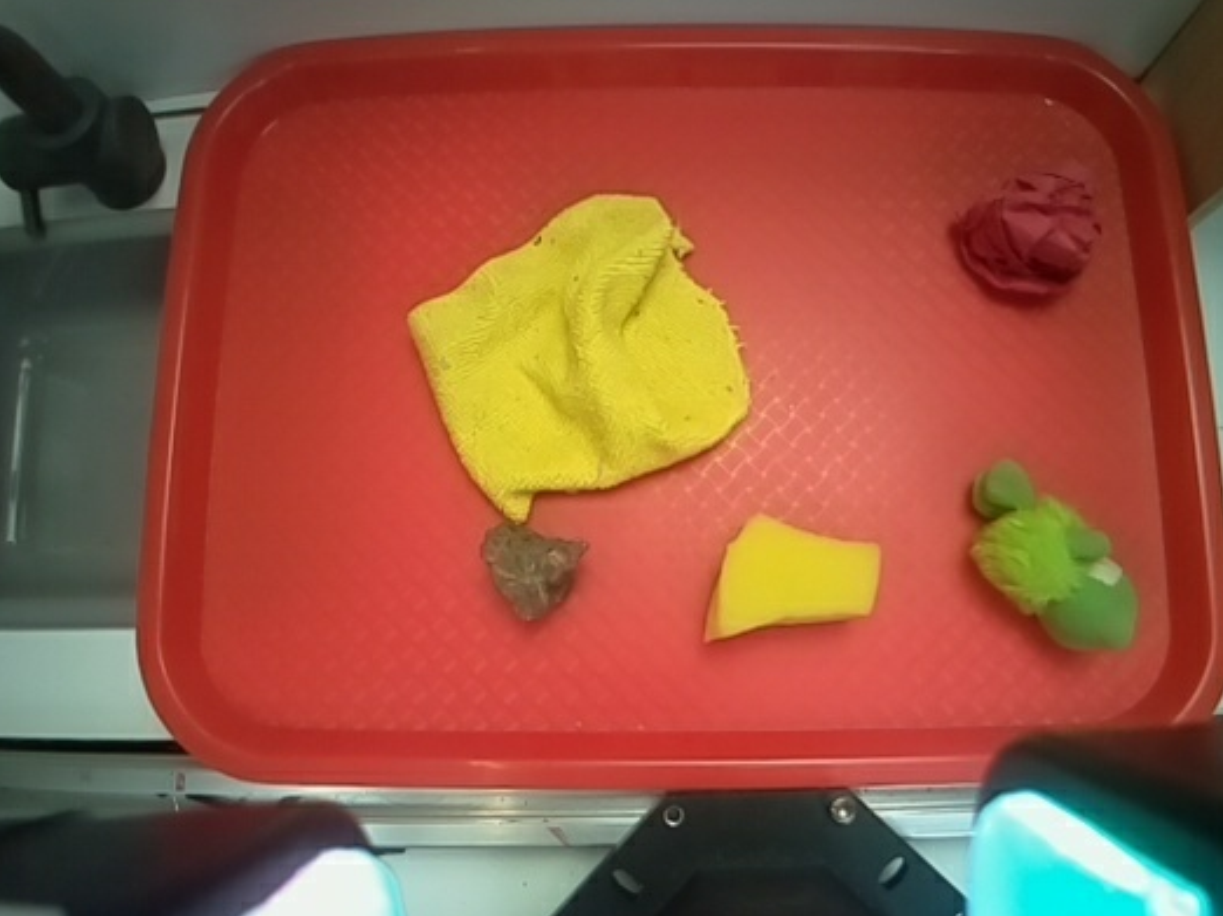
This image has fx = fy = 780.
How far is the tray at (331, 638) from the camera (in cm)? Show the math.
Actual size: about 40.6 cm
Edge pixels: (158, 408), (1210, 408)
Size in the image = 1210 - 158 = 1052 px
Depth = focal length * actual size / size in the image = 780 * 40.6 / 1052 = 30.1 cm
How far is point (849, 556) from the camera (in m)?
0.272
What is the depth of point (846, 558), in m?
0.272
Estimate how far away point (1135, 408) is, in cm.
30.4
